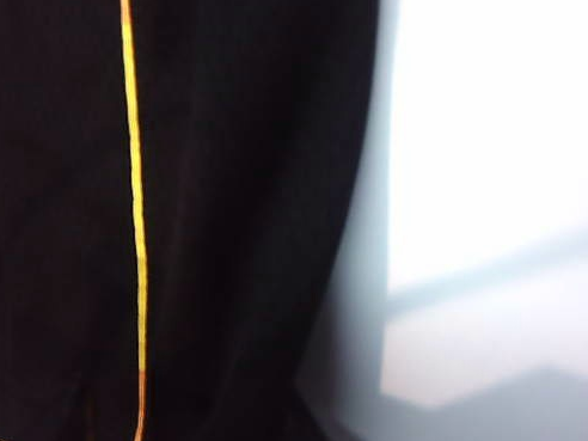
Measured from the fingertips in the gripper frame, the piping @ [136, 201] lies 2 cm left, 1 cm up and 5 cm forward.
